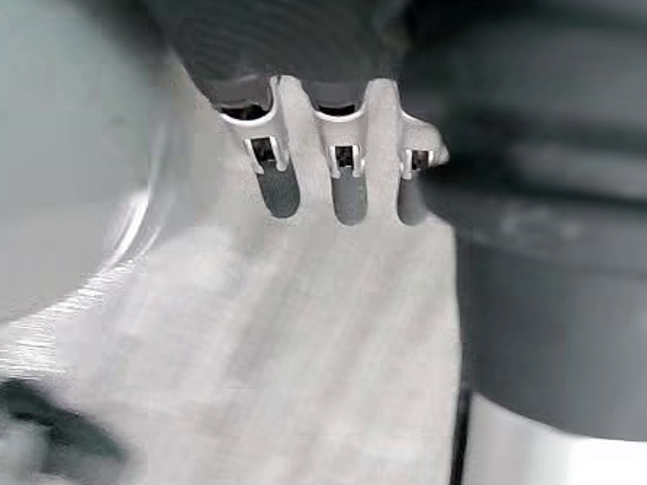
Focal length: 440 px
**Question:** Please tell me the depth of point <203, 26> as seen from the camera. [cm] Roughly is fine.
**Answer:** ~8cm.

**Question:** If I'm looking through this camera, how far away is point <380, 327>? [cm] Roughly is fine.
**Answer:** ~58cm.

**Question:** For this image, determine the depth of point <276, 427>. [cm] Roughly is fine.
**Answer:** ~56cm.

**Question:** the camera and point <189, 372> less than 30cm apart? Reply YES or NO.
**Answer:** NO.

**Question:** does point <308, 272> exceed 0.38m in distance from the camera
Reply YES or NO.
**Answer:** YES.

